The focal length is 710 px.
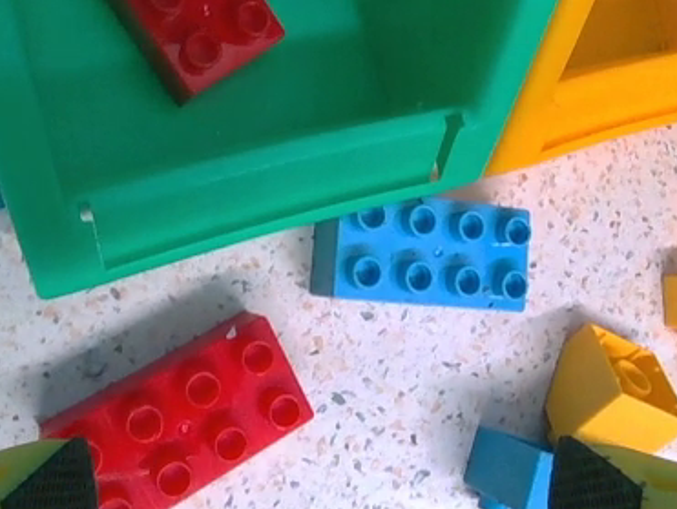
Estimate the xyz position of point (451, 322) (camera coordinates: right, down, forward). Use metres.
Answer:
(0.036, 0.022, 0.233)

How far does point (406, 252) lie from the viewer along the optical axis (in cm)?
20.4

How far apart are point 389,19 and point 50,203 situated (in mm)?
112

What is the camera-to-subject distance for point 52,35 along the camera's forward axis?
0.181 m

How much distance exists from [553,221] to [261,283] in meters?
0.107

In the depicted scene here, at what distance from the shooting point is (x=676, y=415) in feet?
0.752

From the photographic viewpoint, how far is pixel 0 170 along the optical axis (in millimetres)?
125

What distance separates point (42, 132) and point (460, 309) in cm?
14.9

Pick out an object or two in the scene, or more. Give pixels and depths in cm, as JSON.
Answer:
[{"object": "green bin", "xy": [460, 0], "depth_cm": 17.2}]

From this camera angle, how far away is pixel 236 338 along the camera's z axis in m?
0.186

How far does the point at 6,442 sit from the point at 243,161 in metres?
0.097

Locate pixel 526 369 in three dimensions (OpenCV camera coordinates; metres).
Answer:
(0.063, 0.039, 0.244)

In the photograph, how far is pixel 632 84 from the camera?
20.4cm

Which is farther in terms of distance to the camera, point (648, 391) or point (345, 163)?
point (648, 391)

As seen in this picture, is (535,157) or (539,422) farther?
(539,422)

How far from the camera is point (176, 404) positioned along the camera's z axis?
180 millimetres

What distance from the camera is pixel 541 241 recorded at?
246 millimetres

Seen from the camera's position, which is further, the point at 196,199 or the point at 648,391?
the point at 648,391
